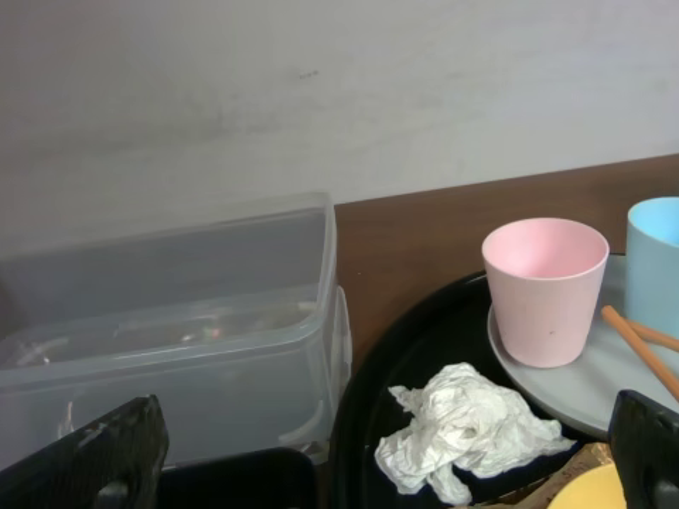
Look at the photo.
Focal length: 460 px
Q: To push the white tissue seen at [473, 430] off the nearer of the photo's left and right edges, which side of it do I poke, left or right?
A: left
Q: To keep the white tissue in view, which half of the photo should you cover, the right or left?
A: left
